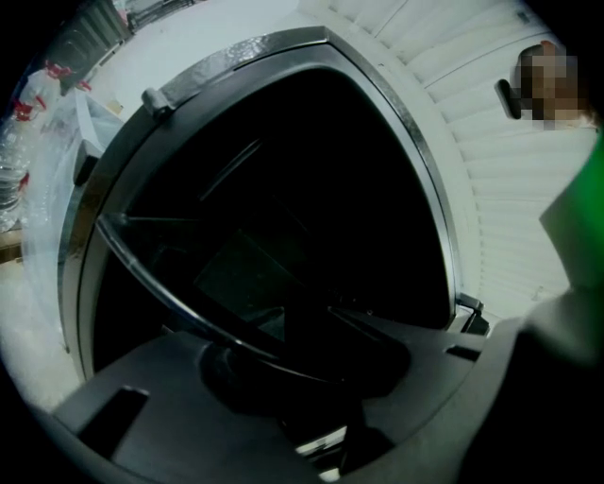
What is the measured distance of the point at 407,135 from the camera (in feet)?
0.202

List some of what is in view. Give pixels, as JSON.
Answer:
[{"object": "shelf", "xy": [236, 280]}]
